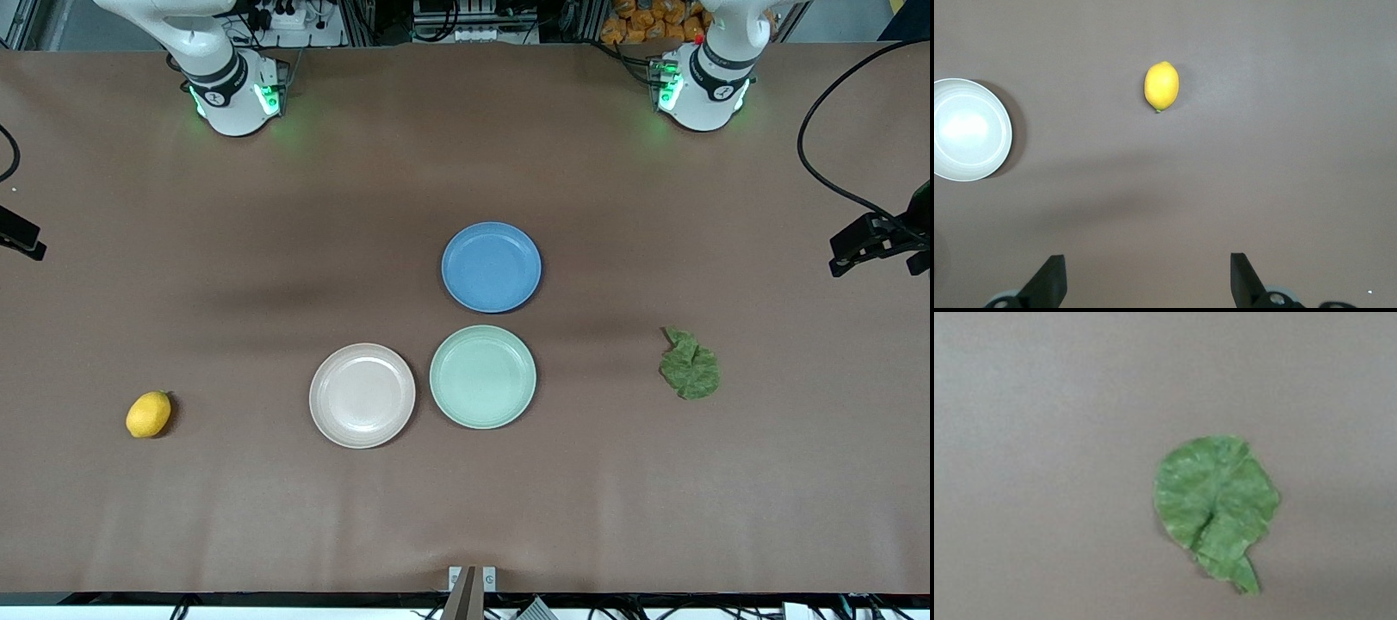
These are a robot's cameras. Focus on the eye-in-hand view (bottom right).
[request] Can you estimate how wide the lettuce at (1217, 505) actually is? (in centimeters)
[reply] 11.0 centimeters
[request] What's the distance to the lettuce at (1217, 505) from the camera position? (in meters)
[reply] 0.574 meters
